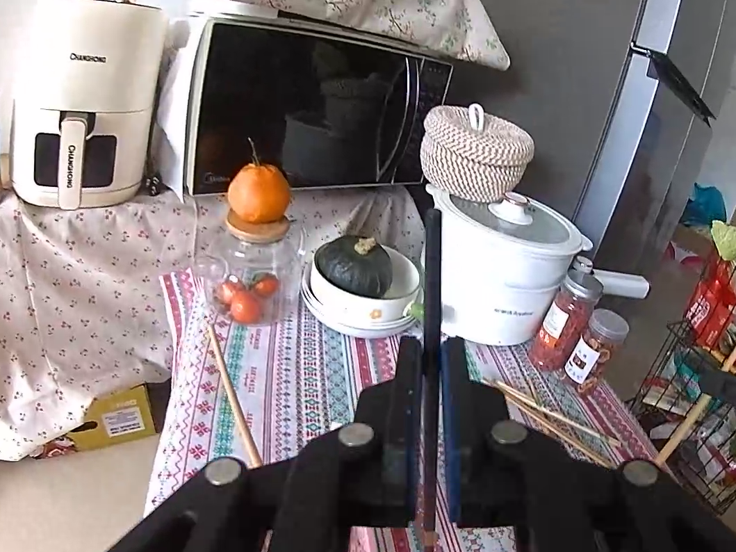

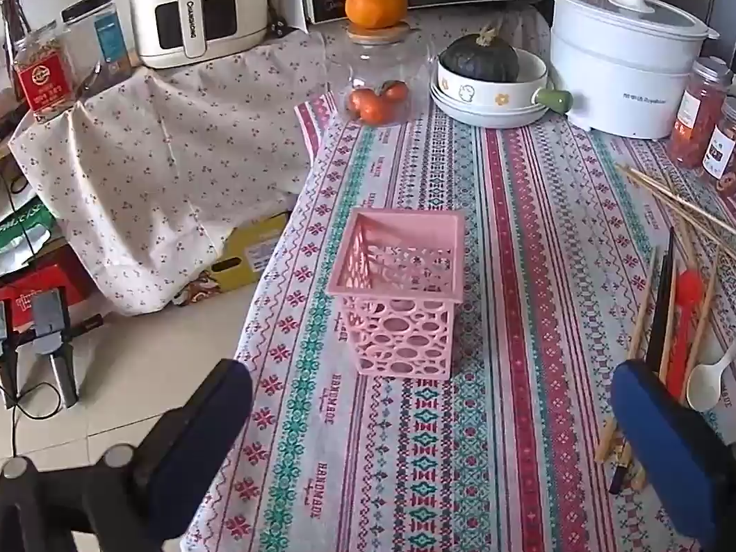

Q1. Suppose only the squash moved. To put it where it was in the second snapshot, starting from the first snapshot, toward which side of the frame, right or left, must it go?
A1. right

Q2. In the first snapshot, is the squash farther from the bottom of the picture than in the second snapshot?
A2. no

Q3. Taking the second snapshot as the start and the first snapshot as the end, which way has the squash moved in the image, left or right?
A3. left

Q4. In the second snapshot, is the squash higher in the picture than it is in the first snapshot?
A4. yes

